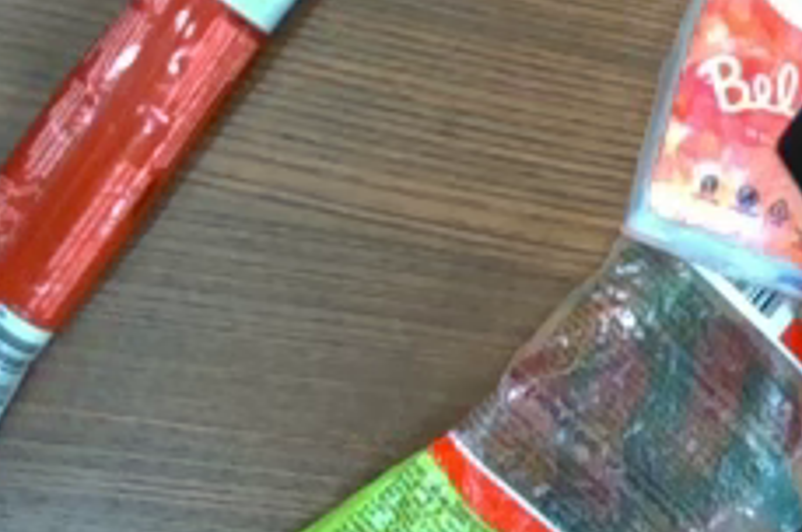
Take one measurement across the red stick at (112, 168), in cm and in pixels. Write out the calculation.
Actual span ≈ 3.0 cm
Edge pixels: (39, 117), (156, 200)
Span in the image = sqrt((156 - 39)^2 + (200 - 117)^2) = 143 px
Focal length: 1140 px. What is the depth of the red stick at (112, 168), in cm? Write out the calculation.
Distance from the camera = focal length * actual span / span in the image = 1140 * 3.0 / 143 = 23.9 cm
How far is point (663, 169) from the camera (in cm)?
22.8
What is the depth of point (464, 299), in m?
0.271
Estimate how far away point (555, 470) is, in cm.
25.7
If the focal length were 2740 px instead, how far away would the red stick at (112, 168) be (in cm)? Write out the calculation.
Distance from the camera = focal length * actual span / span in the image = 2740 * 3.0 / 143 = 57.5 cm
